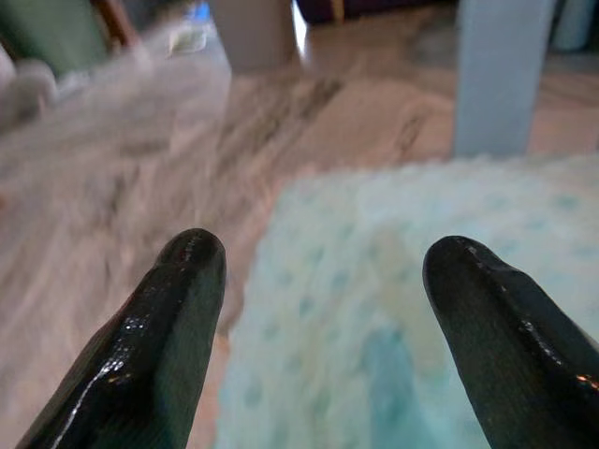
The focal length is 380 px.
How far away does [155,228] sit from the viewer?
87.0cm

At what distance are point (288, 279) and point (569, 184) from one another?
154 mm

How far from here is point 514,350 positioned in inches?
2.59

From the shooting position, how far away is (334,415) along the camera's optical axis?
0.492 ft

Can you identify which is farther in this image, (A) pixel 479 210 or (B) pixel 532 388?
(A) pixel 479 210

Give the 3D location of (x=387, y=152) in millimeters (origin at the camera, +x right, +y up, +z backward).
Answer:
(199, 169, -897)

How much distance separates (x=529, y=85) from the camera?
0.249 m

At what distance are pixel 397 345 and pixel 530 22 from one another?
213mm

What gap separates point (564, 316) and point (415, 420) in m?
0.093

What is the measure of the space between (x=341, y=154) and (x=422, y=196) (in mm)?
724

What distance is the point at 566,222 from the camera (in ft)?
0.580

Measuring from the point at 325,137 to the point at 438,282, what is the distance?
0.916 meters

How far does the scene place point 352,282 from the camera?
0.186 metres

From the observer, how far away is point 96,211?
947mm

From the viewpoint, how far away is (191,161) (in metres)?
1.030

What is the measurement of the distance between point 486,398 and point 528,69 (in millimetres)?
242

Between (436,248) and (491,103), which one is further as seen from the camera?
(491,103)

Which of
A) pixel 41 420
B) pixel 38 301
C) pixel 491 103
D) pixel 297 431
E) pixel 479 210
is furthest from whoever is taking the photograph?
pixel 38 301

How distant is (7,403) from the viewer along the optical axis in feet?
2.093

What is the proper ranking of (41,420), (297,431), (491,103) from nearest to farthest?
(41,420) < (297,431) < (491,103)

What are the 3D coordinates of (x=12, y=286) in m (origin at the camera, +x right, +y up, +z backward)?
(-0.636, -0.136, -0.827)

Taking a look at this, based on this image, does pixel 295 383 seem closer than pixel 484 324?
No

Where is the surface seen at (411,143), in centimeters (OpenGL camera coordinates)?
(25.5, 19.2, -90.1)
